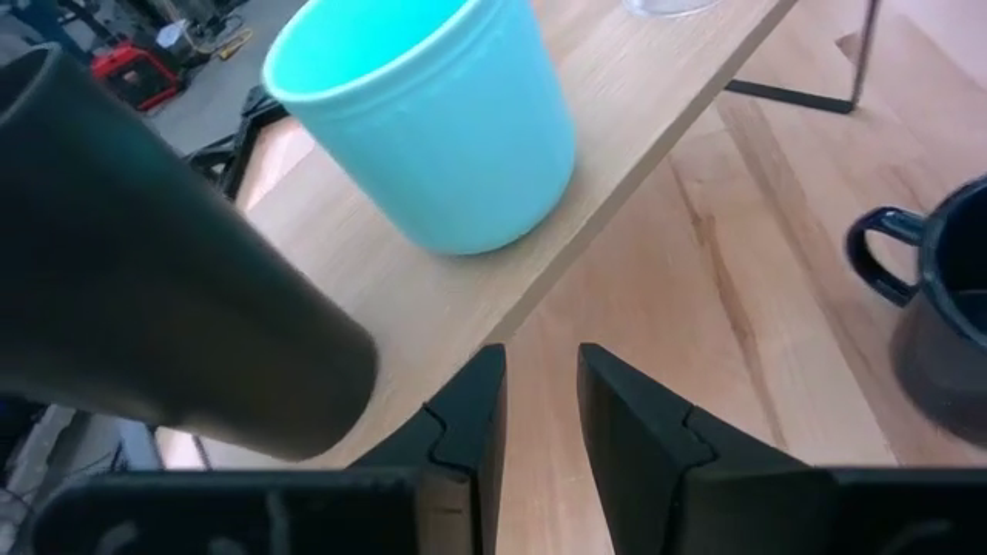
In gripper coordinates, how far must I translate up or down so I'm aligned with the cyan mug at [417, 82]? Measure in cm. 6.0 cm up
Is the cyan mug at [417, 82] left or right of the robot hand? left
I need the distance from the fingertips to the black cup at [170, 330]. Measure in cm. 9.5 cm
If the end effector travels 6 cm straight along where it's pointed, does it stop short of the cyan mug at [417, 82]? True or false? false
